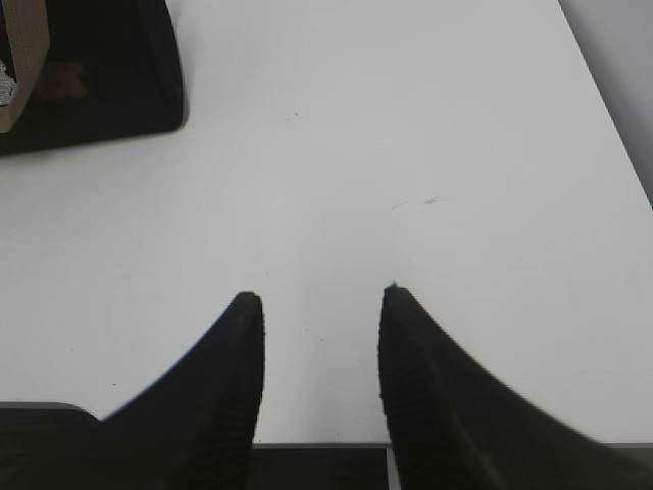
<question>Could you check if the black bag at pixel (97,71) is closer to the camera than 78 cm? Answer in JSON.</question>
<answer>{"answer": true}</answer>
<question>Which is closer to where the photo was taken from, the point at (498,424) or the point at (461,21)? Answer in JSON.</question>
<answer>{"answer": "point at (498,424)"}</answer>
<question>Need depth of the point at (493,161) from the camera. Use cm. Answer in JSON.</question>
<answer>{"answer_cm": 43.5}</answer>
